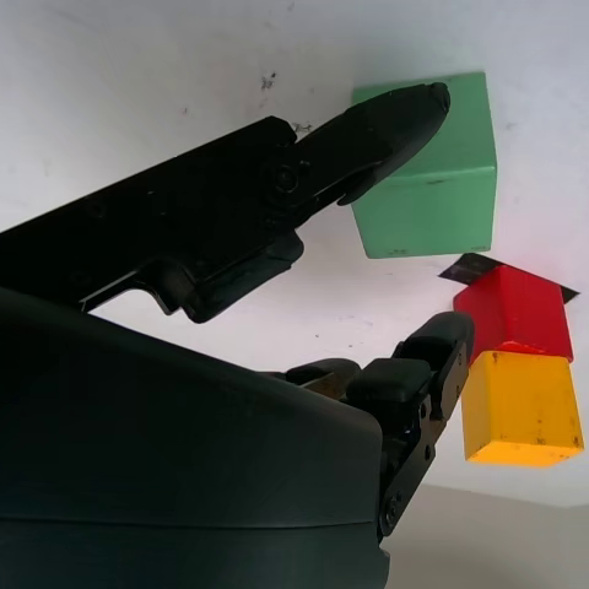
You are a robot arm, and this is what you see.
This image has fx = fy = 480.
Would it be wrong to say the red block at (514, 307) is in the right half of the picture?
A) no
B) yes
A
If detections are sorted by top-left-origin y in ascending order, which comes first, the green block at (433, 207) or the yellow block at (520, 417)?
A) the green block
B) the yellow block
A
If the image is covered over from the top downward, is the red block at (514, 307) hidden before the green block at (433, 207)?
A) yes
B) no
B
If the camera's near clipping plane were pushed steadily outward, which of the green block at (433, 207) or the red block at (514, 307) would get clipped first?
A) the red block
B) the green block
B
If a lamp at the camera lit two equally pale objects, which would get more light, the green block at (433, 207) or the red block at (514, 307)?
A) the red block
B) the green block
B
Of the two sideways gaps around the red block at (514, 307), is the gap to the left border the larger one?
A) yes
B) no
A
